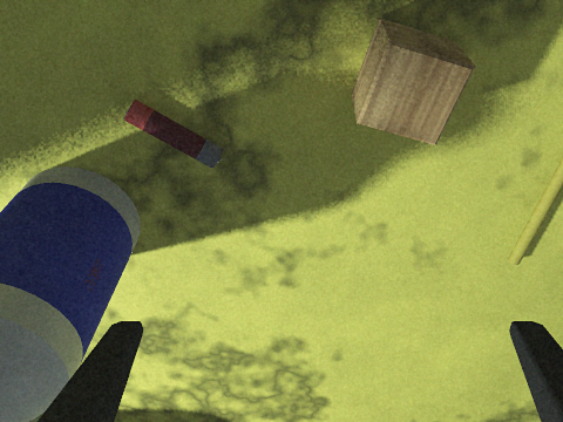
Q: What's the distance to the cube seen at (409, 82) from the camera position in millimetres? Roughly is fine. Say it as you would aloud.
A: one hundred eighty millimetres
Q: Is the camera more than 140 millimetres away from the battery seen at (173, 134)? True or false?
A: true
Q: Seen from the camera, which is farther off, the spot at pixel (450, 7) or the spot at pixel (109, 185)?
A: the spot at pixel (109, 185)
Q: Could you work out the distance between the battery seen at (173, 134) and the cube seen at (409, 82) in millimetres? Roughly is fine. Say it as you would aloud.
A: one hundred five millimetres
